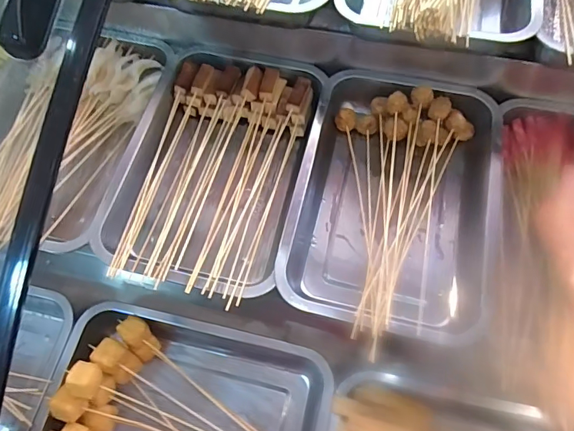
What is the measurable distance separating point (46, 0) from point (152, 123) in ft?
0.608

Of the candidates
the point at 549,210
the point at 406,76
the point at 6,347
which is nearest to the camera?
the point at 6,347

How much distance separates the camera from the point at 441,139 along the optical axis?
20.73 inches

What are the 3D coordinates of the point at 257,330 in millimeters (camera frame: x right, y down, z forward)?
(-39, 150, 582)

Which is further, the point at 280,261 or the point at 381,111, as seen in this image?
the point at 381,111

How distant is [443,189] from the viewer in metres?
0.535

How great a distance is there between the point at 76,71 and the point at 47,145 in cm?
6.2

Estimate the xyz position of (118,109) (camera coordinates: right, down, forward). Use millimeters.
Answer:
(-211, -132, 558)

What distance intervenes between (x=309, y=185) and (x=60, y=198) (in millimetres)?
297

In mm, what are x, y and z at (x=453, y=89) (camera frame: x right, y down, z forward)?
(201, -153, 538)

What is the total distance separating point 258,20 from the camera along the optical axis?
564mm

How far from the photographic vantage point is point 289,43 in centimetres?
57.1

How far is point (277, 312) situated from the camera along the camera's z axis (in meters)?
0.583

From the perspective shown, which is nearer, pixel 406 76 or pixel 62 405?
pixel 62 405

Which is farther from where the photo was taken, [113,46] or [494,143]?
[113,46]

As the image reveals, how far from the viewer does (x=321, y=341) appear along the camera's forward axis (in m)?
0.565

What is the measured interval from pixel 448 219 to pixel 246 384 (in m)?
0.316

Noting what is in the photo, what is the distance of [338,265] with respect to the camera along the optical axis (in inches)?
19.72

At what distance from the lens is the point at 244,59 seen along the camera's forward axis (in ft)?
1.854

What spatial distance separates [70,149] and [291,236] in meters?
0.288

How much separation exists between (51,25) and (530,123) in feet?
1.685

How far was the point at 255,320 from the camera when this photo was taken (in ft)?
1.918

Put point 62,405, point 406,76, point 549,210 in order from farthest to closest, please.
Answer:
point 406,76
point 62,405
point 549,210
